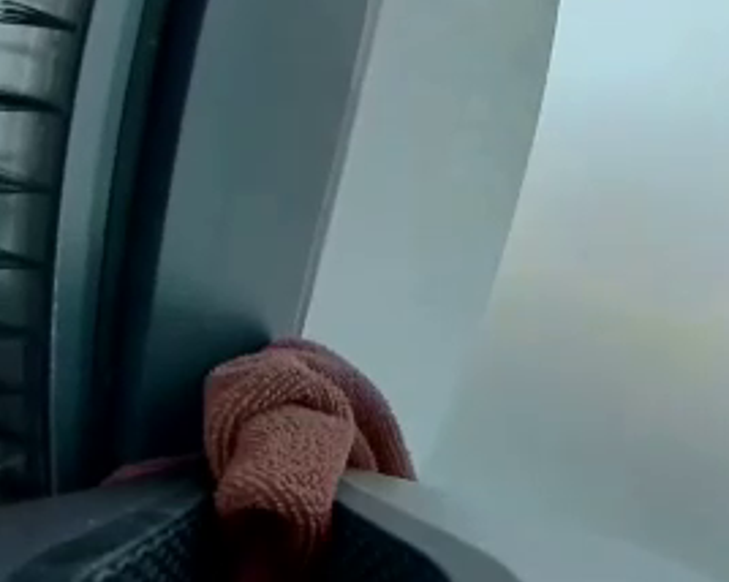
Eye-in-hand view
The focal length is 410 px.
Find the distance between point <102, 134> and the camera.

6.1 centimeters.

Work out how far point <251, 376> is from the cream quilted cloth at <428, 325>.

I'd need a view that shows the cream quilted cloth, and this one doesn't.

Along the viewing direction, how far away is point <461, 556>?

6.9 centimeters.

